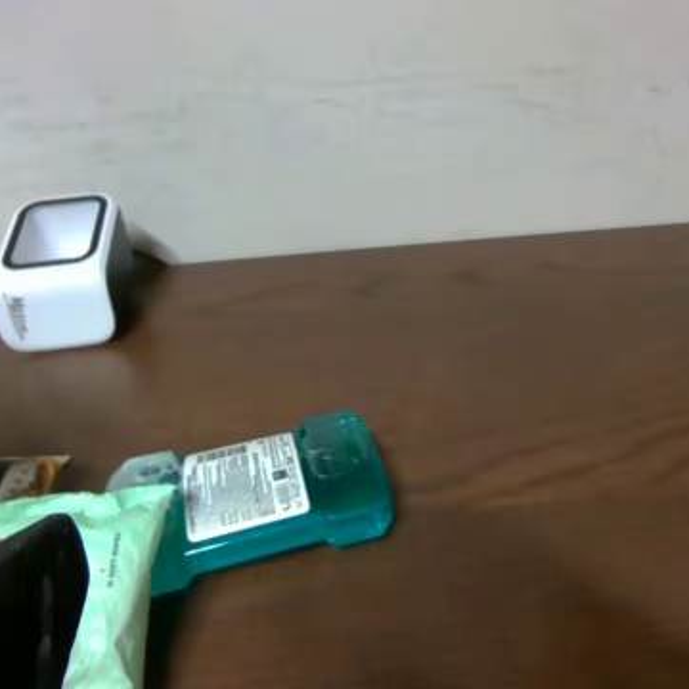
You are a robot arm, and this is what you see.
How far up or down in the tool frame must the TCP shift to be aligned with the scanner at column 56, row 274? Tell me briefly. Go 69 millimetres down.
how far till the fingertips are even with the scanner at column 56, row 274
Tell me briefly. Approximately 350 millimetres.
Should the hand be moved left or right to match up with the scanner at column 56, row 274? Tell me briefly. Going by the photo, left.
